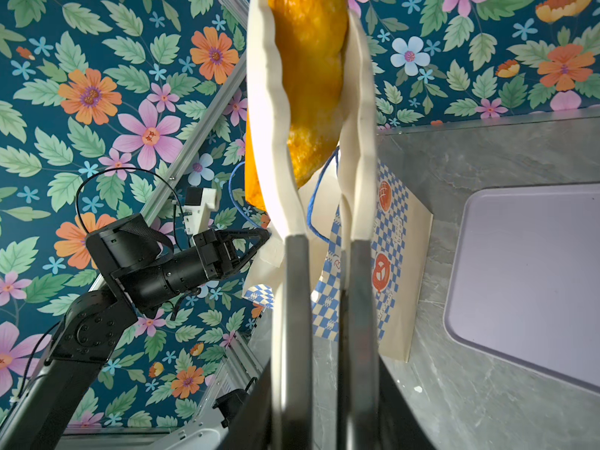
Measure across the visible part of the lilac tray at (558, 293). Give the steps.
Physical size ≈ 27.1 cm
Opposite edges: (555, 186), (555, 378)
Size in pixels = 378 - 186 = 192 px
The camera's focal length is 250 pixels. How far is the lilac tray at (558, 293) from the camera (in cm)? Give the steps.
Depth = focal length * physical size / size in pixels = 250 * 27.1 / 192 = 35.3 cm
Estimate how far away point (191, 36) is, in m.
0.608
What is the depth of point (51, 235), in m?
0.515
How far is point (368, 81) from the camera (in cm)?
9.1
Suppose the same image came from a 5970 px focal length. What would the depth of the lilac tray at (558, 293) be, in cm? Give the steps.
Depth = focal length * physical size / size in pixels = 5970 * 27.1 / 192 = 842.6 cm
